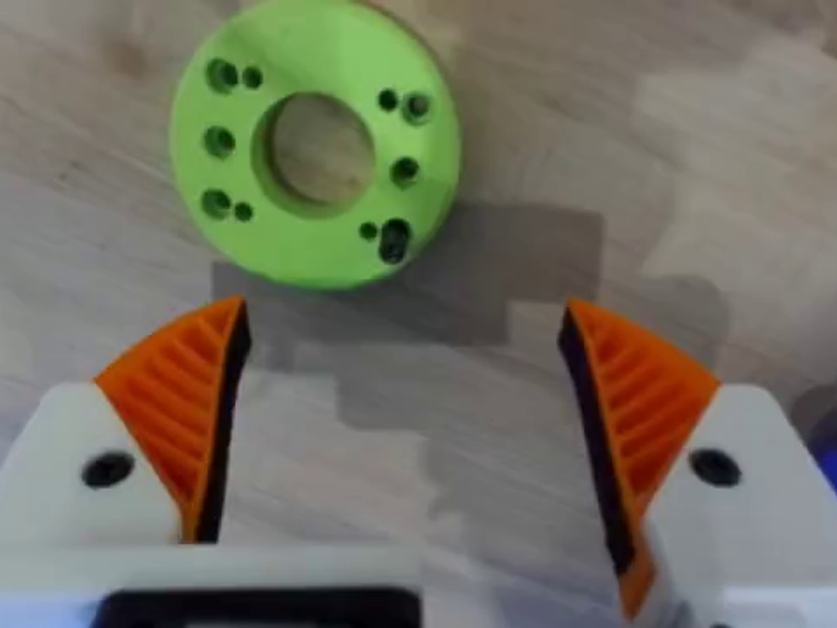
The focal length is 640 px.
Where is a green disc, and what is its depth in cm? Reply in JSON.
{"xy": [297, 46], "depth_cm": 18.4}
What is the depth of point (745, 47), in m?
0.197
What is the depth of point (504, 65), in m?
0.202
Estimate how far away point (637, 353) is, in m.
0.150
